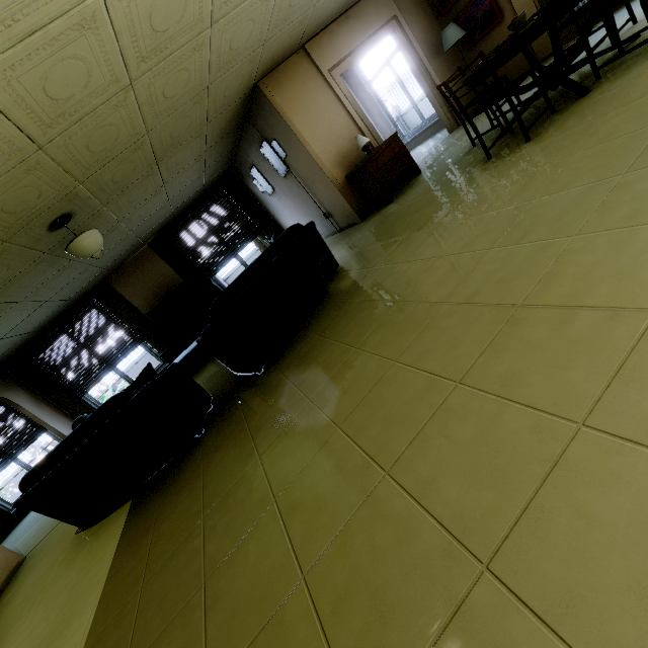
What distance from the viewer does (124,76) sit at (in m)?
2.88

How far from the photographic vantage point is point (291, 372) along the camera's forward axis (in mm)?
2916

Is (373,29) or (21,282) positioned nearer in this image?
(21,282)

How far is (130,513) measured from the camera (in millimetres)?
3053

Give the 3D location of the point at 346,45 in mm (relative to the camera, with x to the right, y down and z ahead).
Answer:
(395, -4839, 5621)

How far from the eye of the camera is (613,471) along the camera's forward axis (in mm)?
845

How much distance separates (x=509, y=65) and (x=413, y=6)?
6.90ft

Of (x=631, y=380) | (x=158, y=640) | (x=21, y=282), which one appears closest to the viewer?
(x=631, y=380)

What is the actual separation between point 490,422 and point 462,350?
0.46 meters

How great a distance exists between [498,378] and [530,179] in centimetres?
196

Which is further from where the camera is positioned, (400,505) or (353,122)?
(353,122)

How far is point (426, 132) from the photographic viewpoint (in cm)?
830

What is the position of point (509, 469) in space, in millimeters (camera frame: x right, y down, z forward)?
(587, 459, 1023)

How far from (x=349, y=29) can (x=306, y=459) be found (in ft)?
23.0

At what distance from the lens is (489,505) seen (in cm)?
99

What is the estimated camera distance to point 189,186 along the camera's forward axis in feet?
23.3

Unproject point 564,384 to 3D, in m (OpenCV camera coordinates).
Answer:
(0.82, 0.21, 1.11)

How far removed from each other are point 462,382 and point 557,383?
0.37 meters

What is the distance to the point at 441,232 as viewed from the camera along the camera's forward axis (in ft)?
9.58

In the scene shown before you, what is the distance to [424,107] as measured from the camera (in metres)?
16.1

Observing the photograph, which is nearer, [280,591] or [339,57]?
[280,591]

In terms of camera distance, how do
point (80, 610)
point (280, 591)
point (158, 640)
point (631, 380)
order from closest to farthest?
point (631, 380) → point (280, 591) → point (158, 640) → point (80, 610)

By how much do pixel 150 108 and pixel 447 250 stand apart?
3562 mm
